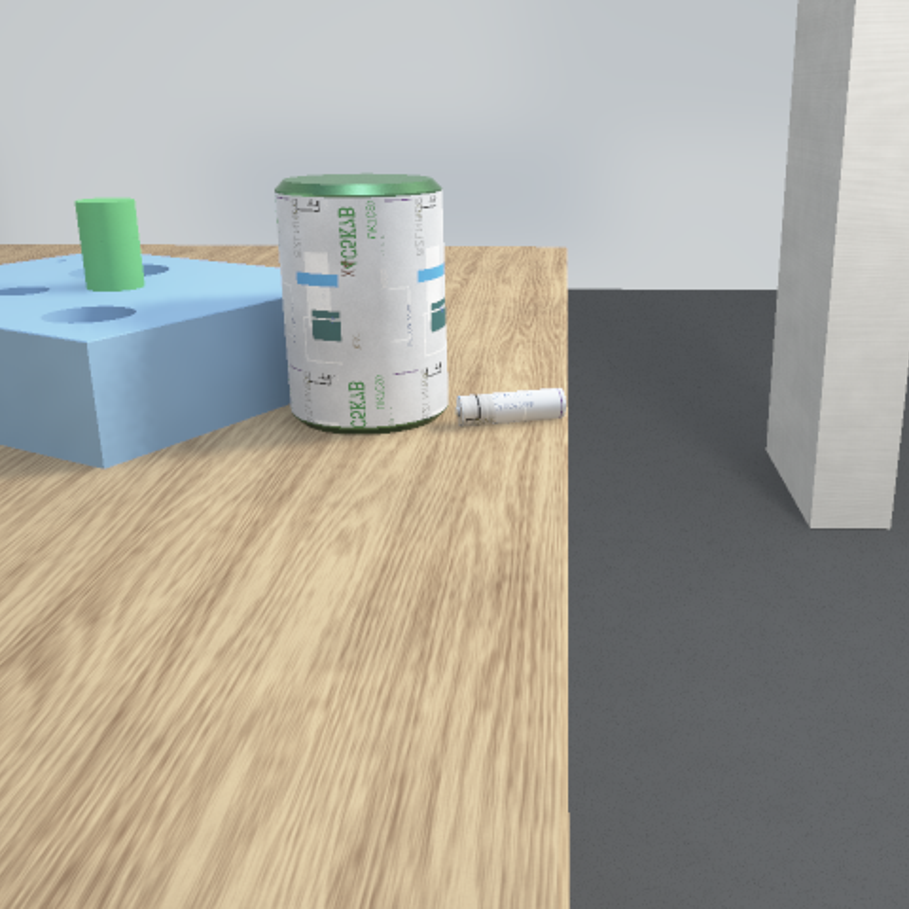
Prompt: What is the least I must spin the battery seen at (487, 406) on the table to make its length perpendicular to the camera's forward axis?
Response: Around 13°

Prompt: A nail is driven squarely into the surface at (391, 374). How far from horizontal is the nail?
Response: Around 0°

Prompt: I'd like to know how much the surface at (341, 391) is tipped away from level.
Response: Around 90°

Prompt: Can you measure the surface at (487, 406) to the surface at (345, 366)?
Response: Around 7 centimeters

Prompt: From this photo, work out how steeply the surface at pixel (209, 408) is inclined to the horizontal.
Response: Around 90°

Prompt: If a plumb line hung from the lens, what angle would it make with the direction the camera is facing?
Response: Around 71°

